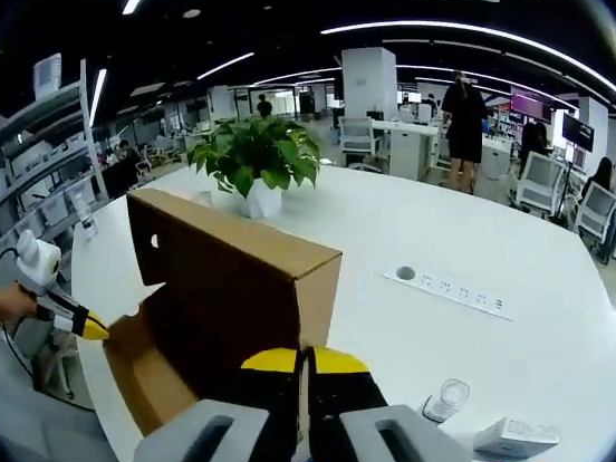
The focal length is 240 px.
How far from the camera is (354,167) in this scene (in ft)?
10.81

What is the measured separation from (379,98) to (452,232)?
5137 mm

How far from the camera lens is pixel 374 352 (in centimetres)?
30.5

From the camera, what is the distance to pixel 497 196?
2061 millimetres

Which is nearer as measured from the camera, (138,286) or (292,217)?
(138,286)

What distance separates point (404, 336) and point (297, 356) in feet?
0.97

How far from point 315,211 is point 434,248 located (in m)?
0.36

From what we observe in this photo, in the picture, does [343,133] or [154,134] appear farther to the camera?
[154,134]

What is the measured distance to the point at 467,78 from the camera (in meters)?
1.70

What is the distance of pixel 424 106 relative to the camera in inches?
169.56

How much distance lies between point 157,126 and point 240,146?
20.845 ft

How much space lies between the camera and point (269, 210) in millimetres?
703

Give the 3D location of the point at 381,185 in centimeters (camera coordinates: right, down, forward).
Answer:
(28.3, -17.5, 87.2)

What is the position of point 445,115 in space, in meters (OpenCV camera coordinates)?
(1.551, -1.307, 2.094)

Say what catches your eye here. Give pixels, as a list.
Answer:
- lid (232,273)

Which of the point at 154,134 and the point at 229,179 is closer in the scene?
the point at 229,179

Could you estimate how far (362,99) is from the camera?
4742 mm

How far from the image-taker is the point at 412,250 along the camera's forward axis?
509 millimetres
